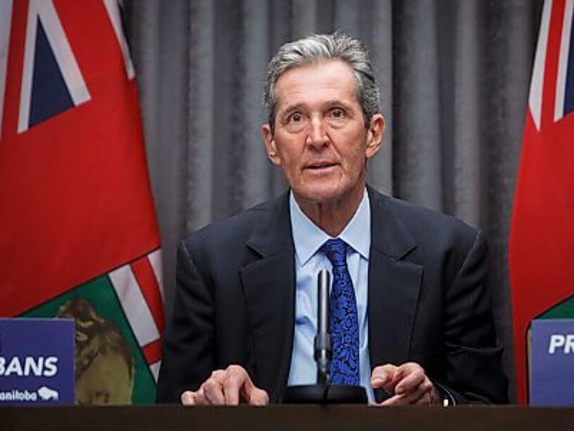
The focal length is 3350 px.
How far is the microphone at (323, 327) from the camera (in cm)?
417.4
